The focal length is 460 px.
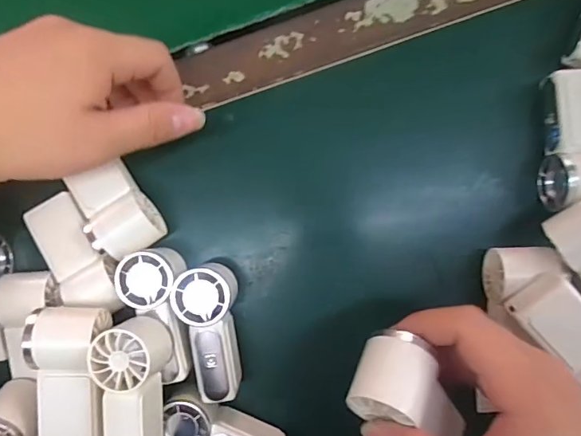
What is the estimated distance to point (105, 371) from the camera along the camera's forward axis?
27.2cm

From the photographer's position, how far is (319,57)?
35.0 cm

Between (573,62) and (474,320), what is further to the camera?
(573,62)

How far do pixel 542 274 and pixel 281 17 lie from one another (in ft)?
0.848

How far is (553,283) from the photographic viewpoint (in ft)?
0.937

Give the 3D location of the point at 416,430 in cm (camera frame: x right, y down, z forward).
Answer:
(6.4, 10.8, 23.0)

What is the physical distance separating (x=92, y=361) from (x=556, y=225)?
0.302m

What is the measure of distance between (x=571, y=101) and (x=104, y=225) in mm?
323

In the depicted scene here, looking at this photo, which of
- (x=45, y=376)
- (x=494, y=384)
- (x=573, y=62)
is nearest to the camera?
(x=494, y=384)

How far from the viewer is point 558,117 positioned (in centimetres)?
31.6

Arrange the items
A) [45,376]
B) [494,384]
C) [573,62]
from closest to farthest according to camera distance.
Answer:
1. [494,384]
2. [45,376]
3. [573,62]

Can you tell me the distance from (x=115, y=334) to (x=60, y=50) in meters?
0.160

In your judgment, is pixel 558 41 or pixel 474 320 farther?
pixel 558 41

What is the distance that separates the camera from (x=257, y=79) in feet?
1.144

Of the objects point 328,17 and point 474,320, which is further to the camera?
point 328,17

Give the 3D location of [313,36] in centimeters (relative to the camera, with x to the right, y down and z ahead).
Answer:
(1.6, -13.2, 34.9)

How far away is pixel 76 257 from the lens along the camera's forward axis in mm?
330

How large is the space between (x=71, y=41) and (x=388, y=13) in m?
0.218

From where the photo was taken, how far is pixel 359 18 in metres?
0.347

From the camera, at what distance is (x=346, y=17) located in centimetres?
34.7

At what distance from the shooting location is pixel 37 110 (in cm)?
22.9

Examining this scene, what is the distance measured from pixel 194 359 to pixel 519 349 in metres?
0.204

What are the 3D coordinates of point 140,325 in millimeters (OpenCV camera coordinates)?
(-100, 72, 301)
